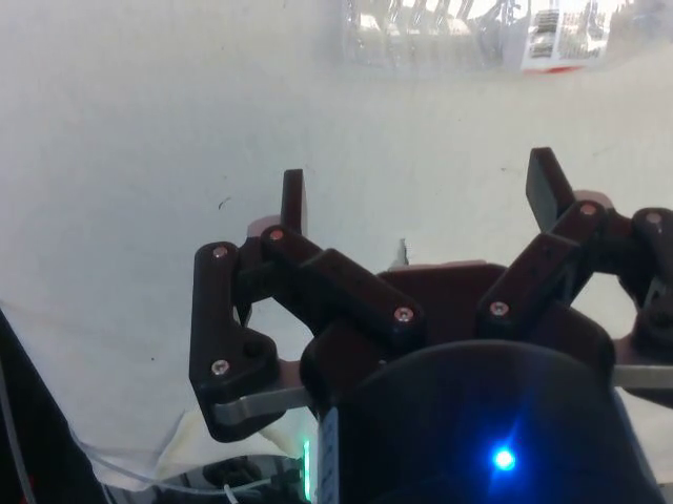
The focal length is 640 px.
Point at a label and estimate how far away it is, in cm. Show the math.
Pixel: (569, 32)
Opposite edges: (527, 35), (608, 35)
Span in the image = 608 - 527 = 81 px
Physical span: about 4.7 cm
Depth = focal length * physical span / span in the image = 640 * 4.7 / 81 = 37.1 cm
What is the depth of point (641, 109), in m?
0.471
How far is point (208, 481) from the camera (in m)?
0.790
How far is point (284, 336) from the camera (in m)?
0.624
